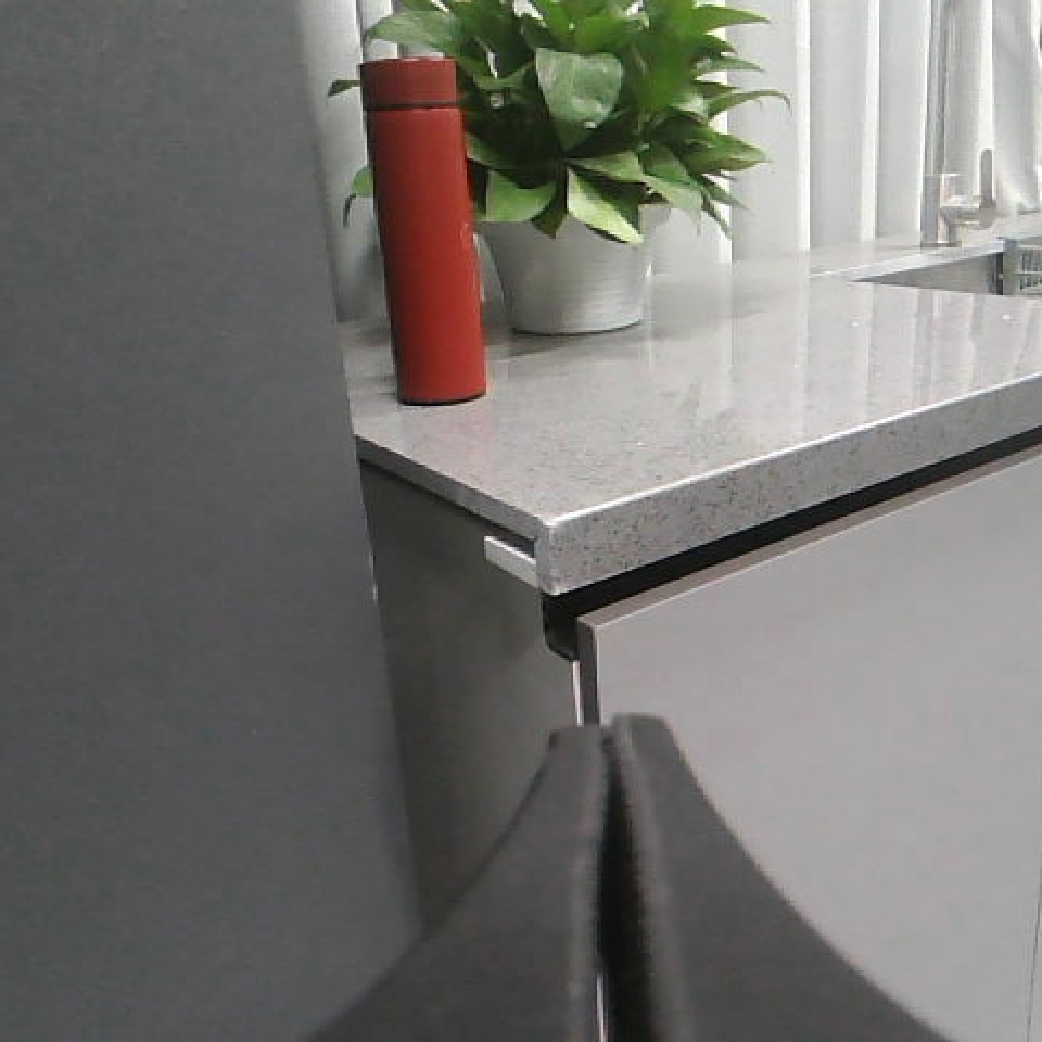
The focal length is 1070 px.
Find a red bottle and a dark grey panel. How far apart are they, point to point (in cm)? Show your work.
Red bottle: at (426, 231), depth: about 77.5 cm
Dark grey panel: at (124, 541), depth: about 47.7 cm
Difference in the image plane: about 22.9 cm
Depth difference = 77.5 - 47.7 = 29.8 cm
Straight-line distance = sqrt(difference in the image plane^2 + depth difference^2) = sqrt(22.9^2 + 29.8^2) = 37.6 cm
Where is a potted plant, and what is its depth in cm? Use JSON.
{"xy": [561, 131], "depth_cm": 92.0}
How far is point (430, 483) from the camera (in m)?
0.681
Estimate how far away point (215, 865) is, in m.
0.544
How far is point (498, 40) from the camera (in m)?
0.989
